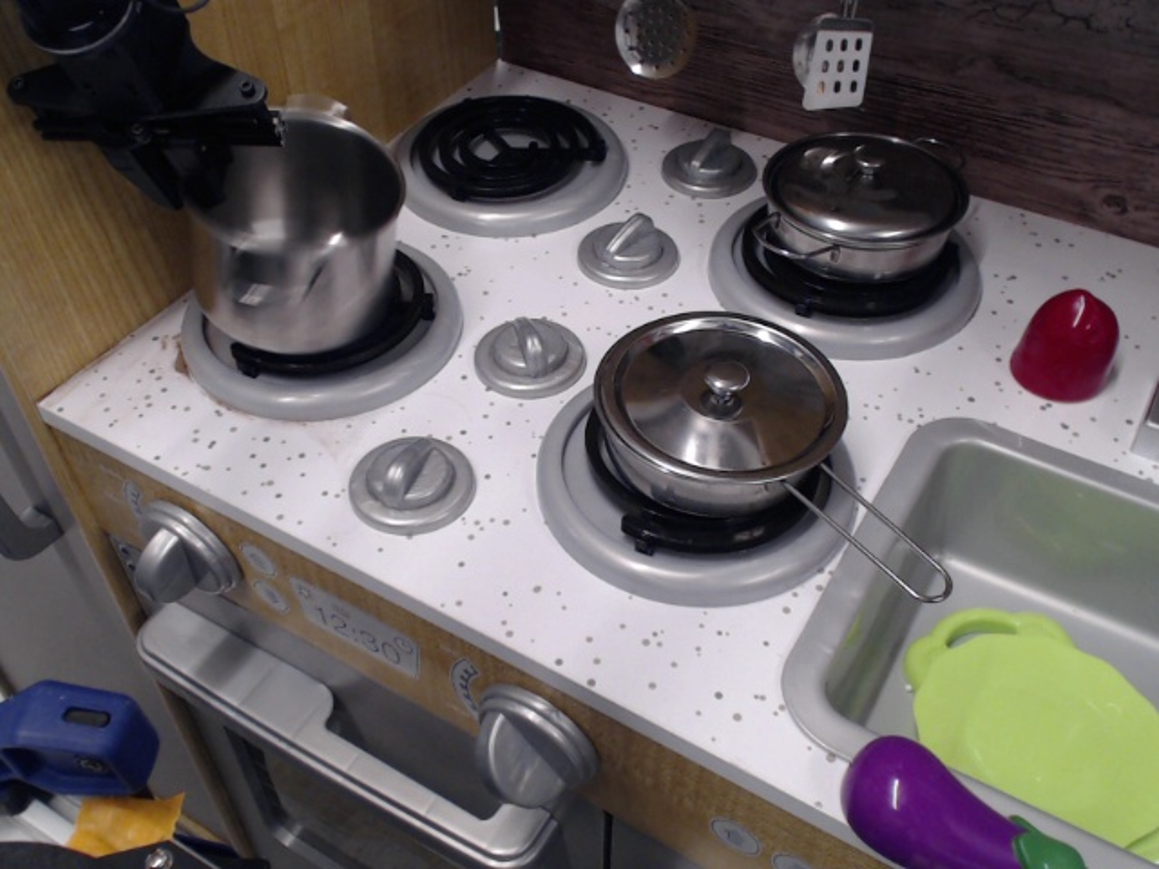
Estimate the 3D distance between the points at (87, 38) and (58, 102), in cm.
5.8
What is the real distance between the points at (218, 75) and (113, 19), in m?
0.050
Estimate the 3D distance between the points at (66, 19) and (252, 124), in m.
0.080
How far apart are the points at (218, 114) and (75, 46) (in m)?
0.070
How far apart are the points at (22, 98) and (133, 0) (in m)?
0.078
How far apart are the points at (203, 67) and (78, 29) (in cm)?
5.5
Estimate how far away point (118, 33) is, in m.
0.379
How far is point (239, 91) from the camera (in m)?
0.422
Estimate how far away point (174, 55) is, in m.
0.426
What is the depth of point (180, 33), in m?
0.430
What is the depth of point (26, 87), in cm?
42.9
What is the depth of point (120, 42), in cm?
38.2
